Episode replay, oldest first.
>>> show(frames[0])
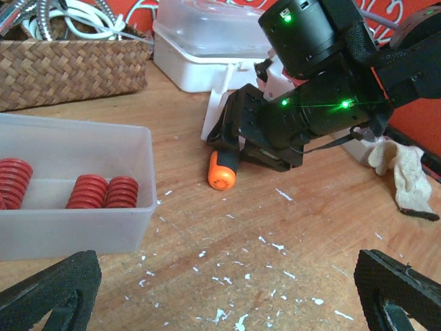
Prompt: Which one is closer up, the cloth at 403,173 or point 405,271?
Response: Point 405,271.

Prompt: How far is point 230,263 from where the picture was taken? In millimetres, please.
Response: 267 mm.

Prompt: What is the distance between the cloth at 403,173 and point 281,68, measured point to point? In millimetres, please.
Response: 283 mm.

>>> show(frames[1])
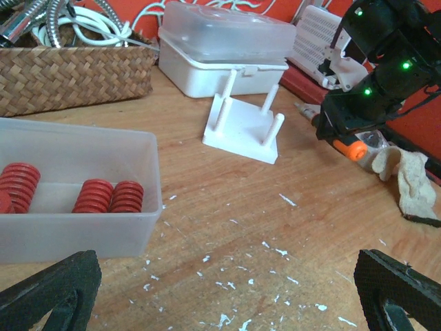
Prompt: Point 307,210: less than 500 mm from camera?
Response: Yes.

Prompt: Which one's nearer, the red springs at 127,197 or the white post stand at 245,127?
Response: The red springs.

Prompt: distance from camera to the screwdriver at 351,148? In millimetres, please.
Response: 415 mm.

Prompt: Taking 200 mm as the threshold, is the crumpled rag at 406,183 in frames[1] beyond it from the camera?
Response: Yes.

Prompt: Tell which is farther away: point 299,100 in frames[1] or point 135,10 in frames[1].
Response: Point 299,100 in frames[1].

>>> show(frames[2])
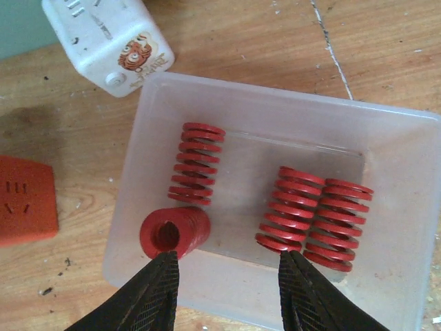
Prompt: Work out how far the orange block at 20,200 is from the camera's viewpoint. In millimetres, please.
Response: 180 mm.

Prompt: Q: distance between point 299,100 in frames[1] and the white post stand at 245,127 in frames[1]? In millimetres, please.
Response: 278 mm.

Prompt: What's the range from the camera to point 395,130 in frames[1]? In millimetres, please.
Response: 669 mm.

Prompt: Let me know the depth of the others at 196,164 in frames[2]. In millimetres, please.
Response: 171 mm.

